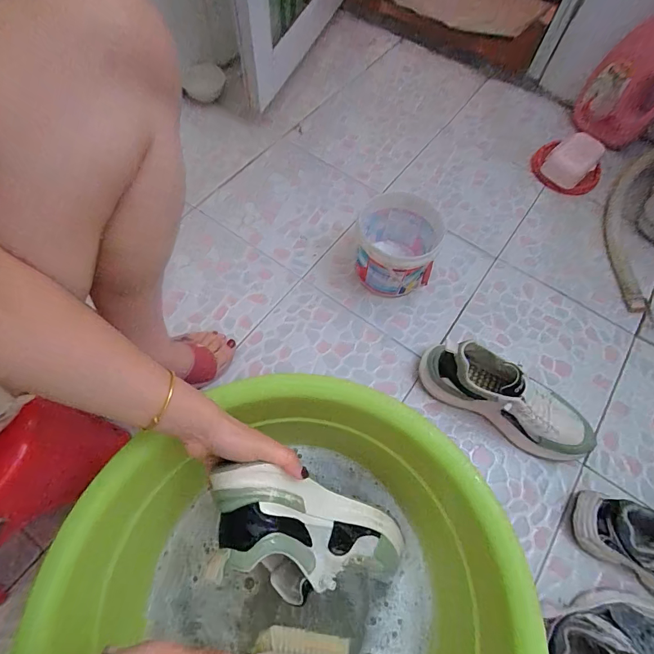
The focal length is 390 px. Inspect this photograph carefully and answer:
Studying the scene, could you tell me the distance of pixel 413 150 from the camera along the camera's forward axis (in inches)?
36.55

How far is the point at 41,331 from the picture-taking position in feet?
0.958

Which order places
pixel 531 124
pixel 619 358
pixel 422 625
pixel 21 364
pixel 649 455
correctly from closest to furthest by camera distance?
pixel 21 364, pixel 422 625, pixel 649 455, pixel 619 358, pixel 531 124

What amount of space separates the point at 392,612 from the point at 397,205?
24.81 inches

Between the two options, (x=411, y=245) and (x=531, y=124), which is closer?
(x=411, y=245)

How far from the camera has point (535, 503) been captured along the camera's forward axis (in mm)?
602

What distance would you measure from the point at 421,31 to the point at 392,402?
1.129 meters

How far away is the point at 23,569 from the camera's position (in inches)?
20.97

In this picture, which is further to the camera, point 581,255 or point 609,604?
point 581,255

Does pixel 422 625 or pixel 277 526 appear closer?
pixel 277 526

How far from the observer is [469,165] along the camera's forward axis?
0.914 meters

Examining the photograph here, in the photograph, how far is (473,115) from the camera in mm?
1039

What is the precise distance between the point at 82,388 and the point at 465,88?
1.158 m

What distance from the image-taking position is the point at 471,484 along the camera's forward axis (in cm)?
44.6

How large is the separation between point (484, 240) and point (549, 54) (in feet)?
2.051

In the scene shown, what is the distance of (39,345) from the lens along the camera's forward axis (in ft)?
0.955

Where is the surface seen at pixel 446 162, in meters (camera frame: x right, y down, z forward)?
(0.277, -0.382, 0.897)

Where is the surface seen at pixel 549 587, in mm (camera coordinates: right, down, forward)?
(317, 371, 548)

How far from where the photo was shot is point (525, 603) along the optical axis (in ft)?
1.326

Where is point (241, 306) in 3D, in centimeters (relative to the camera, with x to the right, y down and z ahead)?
(-16.2, -3.9, 73.0)

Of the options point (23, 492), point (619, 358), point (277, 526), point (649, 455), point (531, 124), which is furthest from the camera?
point (531, 124)

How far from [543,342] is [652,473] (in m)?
0.261

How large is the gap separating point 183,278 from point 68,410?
317mm
